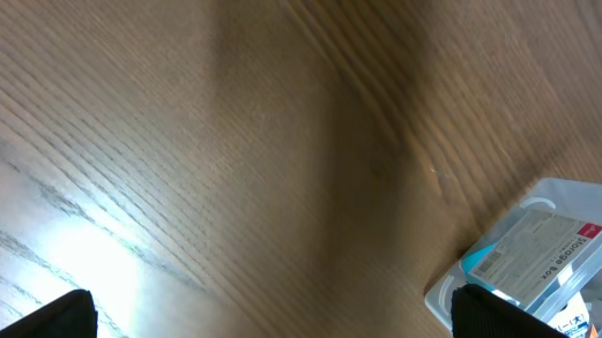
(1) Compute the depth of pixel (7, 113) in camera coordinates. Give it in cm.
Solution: About 22.1 cm
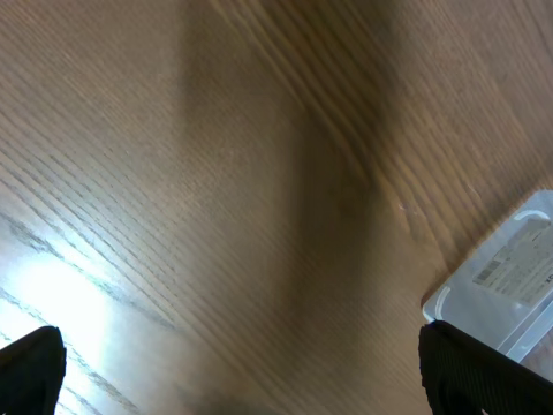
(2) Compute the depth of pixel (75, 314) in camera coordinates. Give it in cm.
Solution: About 25.4 cm
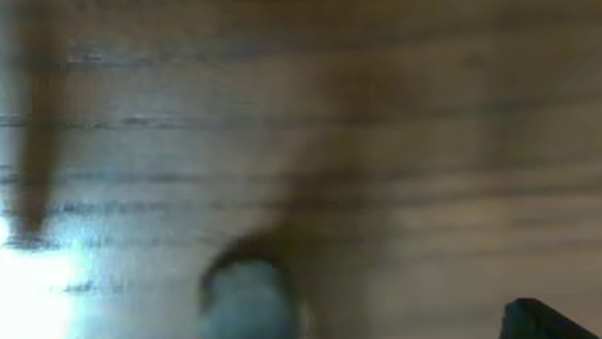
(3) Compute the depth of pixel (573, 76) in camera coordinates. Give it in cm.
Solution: About 10.7 cm
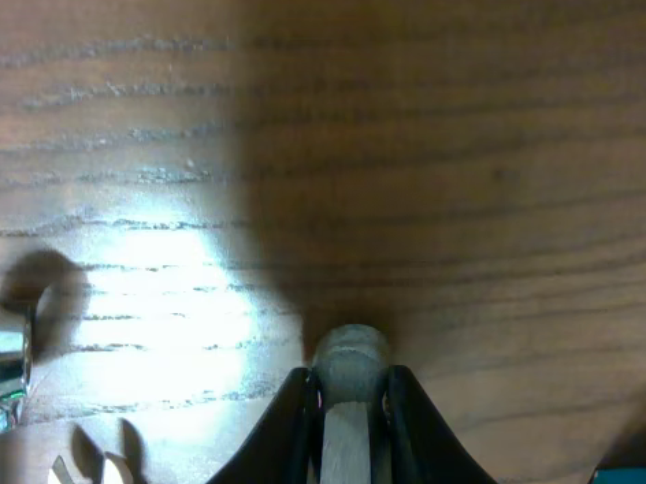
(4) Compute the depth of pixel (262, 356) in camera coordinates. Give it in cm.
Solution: About 9.9 cm
